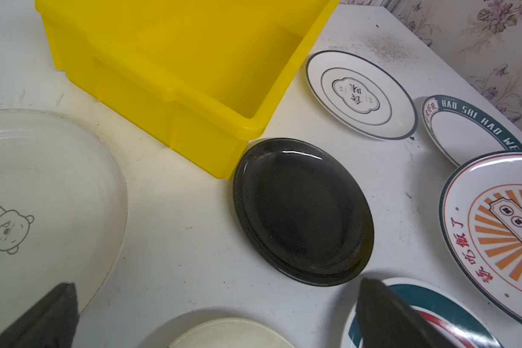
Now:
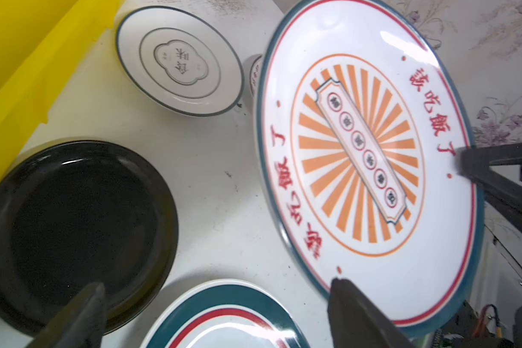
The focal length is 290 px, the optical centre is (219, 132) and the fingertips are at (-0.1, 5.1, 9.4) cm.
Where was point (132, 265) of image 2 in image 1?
[335, 242]
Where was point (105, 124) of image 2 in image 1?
[299, 133]
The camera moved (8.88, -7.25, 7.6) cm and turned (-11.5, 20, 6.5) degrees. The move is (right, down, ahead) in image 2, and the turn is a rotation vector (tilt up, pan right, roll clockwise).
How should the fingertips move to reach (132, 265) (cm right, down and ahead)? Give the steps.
In image 1: (335, 242)
Lens distortion: small
Without the rotation = (335, 242) rotated by (11.5, -20, -6.5) degrees = (232, 167)
Disparity in x = 232 - 132 = 100 px
Pixels from centre = 232 - 219 = 13 px
Depth = (focal length * move right - pixels from centre * move ahead) / disparity = (290 * 8.88 - 13 * 7.6) / 100 = (2575.2 - 98.8) / 100 = 2476.4 / 100 = 24.8 cm
Right of the camera: about -7.5 cm
Down from the camera: about 10.6 cm
From the fingertips = (right, down, depth) - fingertips = (-7.5, 10.6, 24.8) - (-0.1, 5.1, 9.4) = (-7.4, 5.5, 15.4) cm
Between the fingers? no
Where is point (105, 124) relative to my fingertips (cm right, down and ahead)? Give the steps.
In image 1: (299, 133)
Lens distortion: small
Without the rotation = (299, 133) rotated by (11.5, -20, -6.5) degrees = (193, 71)
Disparity in x = 193 - 105 = 88 px
Pixels from centre = 193 - 219 = -26 px
Depth = (focal length * move right - pixels from centre * move ahead) / disparity = (290 * 8.88 - (-26) * 7.6) / 88 = (2575.2 - (-197.6)) / 88 = 2772.8 / 88 = 31.5 cm
Right of the camera = (x - centre x) * depth / focal length = (105 - 219) * 31.5 / 290 = -12.4 cm
Down from the camera = (y - centre y) * depth / focal length = (124 - 132) * 31.5 / 290 = -0.9 cm
From the fingertips = (right, down, depth) - fingertips = (-12.4, -0.9, 31.5) - (-0.1, 5.1, 9.4) = (-12.3, -6.0, 22.1) cm
Between the fingers? no
